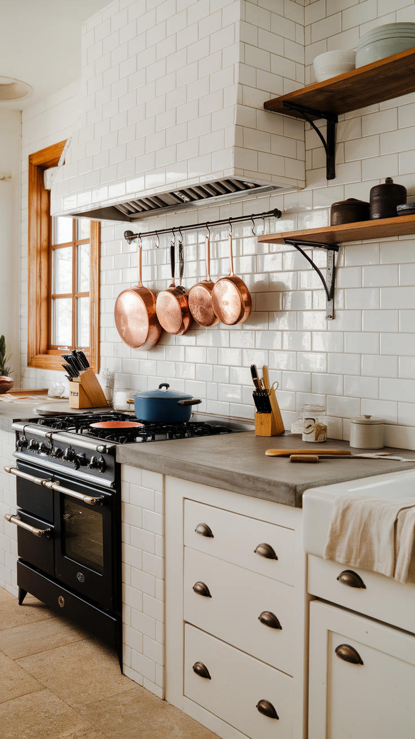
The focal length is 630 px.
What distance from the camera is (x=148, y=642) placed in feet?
7.71

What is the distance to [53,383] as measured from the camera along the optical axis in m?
4.53

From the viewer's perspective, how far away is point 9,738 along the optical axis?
2.09 metres

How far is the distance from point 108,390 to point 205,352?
943 mm

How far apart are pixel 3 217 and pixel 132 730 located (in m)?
3.88

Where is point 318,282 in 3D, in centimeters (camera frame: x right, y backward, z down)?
(46, -260, -36)

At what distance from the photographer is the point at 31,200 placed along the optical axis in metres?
4.85

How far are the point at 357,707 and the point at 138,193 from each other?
7.17ft

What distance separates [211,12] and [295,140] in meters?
0.60

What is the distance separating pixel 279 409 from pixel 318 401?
174mm

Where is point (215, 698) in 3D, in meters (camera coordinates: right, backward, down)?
(0.02, -2.07, 1.08)

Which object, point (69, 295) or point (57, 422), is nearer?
point (57, 422)

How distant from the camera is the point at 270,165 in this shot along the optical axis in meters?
2.50

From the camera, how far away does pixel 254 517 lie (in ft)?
6.20

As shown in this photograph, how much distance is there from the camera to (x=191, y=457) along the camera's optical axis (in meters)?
2.14

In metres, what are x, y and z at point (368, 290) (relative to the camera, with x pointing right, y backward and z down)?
(0.61, -2.40, -0.30)

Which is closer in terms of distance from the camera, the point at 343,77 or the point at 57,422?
the point at 343,77

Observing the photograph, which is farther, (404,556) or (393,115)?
(393,115)

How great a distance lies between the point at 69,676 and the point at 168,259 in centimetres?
207

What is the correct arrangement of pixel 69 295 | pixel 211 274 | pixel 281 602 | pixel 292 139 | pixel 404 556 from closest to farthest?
pixel 404 556
pixel 281 602
pixel 292 139
pixel 211 274
pixel 69 295

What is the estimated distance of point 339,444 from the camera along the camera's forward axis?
2428mm

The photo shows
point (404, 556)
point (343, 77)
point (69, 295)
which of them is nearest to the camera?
point (404, 556)

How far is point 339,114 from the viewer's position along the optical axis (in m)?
2.52
